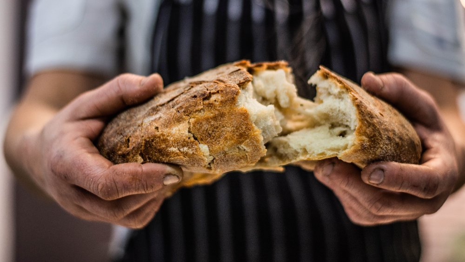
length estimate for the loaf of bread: 9.1 inches.
